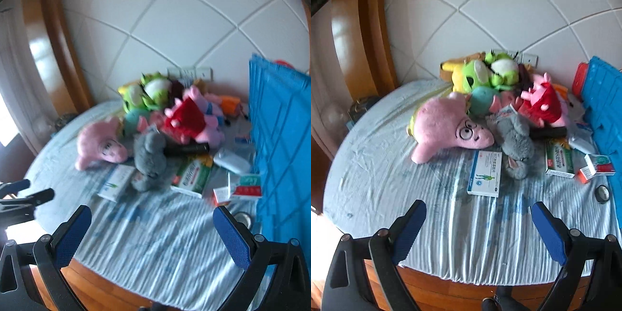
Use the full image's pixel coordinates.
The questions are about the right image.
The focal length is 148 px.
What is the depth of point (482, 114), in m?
0.449
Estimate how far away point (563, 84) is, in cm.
71.2
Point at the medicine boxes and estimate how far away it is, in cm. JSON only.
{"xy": [485, 173], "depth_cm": 34.7}
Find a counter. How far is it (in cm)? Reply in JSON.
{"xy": [382, 167], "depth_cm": 37.9}
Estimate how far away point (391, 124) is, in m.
0.506
